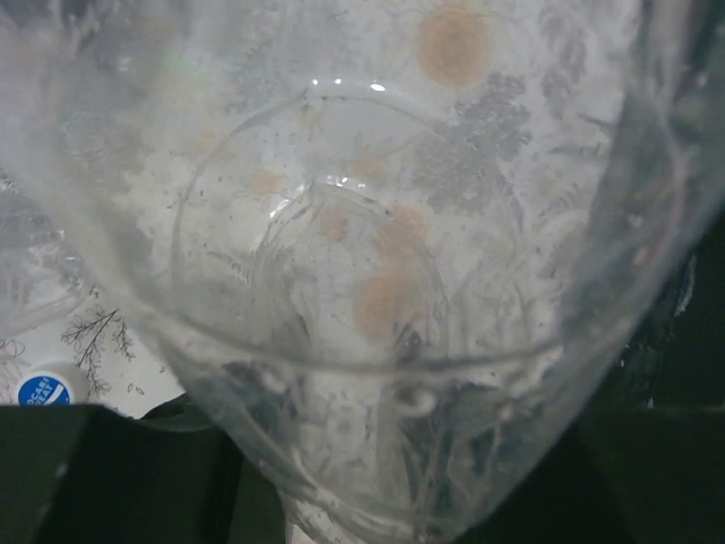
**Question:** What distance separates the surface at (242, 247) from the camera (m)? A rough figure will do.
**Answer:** 0.24 m

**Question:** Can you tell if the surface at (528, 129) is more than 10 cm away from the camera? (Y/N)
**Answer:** Y

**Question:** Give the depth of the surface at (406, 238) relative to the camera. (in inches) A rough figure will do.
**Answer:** 10 in

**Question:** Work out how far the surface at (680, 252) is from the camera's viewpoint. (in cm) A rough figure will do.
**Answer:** 27 cm

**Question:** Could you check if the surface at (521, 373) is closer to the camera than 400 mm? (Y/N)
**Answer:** Y

